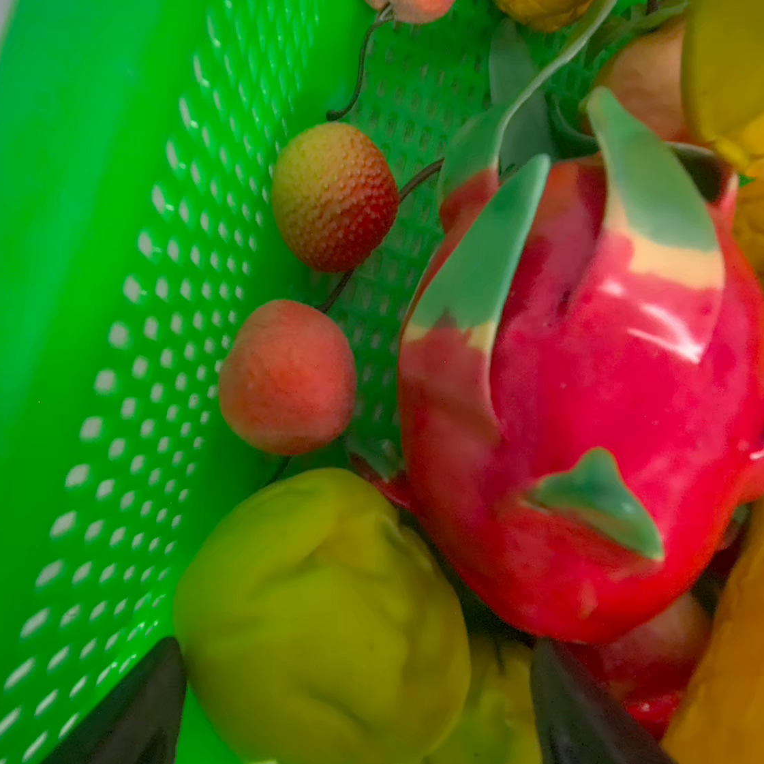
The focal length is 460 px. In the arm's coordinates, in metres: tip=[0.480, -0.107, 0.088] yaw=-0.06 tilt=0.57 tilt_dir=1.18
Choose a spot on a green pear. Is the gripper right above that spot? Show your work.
Green pear: pixel (322, 631)
Spot straight below the gripper: (358, 669)
Offset right in the picture ≈ -0.009 m
Offset up in the picture ≈ 0.010 m
Picture right, in the arm's axes = (cos(yaw), sin(yaw)) = (cos(-0.06), sin(-0.06)) = (0.998, -0.060)
Picture up, in the arm's axes = (-sin(yaw), cos(yaw)) = (0.060, 0.998)
Move = offset right × picture right + offset up × picture up = -0.009 × (0.998, -0.060) + 0.010 × (0.060, 0.998) = (-0.008, 0.011) m
Goal = tip + move = (0.480, -0.107) + (-0.008, 0.011) = (0.472, -0.096) m
Length of the move = √((-0.008)² + 0.011²) = 0.014 m
Lined up (within 0.02 m)? 0.014 < 0.02, so yes
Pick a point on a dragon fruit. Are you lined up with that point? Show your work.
Dragon fruit: pixel (591, 396)
Spot straight below the gripper: (358, 669)
Offset right in the picture ≈ 0.038 m
Offset up in the picture ≈ 0.051 m
Picture right, in the arm's axes = (cos(yaw), sin(yaw)) = (cos(-0.06), sin(-0.06)) = (0.998, -0.060)
Picture up, in the arm's axes = (-sin(yaw), cos(yaw)) = (0.060, 0.998)
Move = offset right × picture right + offset up × picture up = 0.038 × (0.998, -0.060) + 0.051 × (0.060, 0.998) = (0.041, 0.049) m
Goal = tip + move = (0.480, -0.107) + (0.041, 0.049) = (0.521, -0.058) m
Length of the move = √(0.041² + 0.049²) = 0.064 m
Lined up (within 0.02 m)? 0.064 ≥ 0.02, so no
